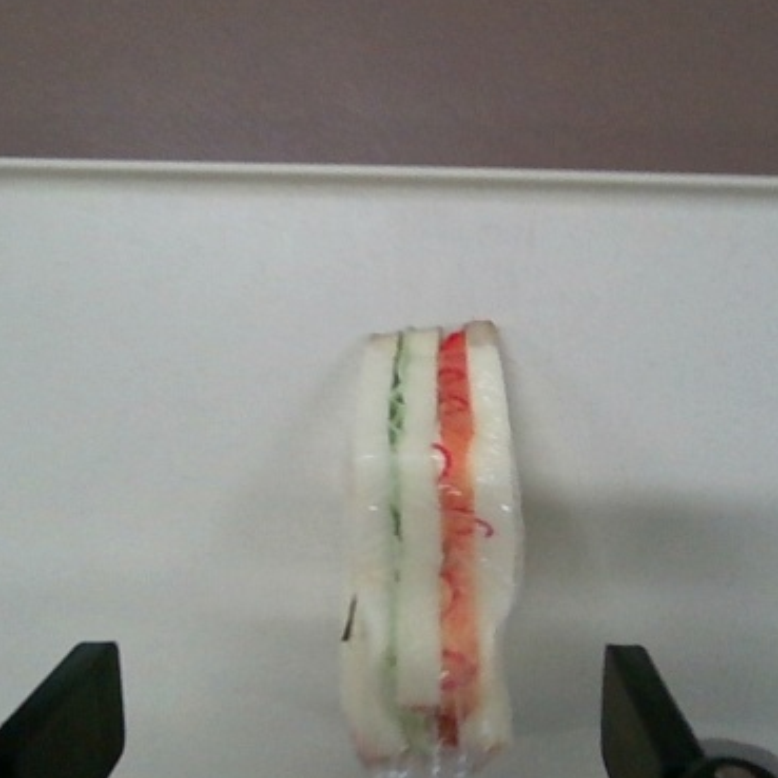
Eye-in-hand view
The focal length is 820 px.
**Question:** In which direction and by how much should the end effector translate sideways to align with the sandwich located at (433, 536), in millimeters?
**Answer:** Right by 14 millimeters

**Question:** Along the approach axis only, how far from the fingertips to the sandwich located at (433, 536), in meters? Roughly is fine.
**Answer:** 0.07 meters

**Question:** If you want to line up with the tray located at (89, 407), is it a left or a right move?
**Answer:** Left

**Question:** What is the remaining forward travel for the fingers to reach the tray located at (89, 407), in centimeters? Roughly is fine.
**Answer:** 15 centimeters

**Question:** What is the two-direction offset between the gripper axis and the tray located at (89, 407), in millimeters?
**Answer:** Left by 113 millimeters / up by 24 millimeters

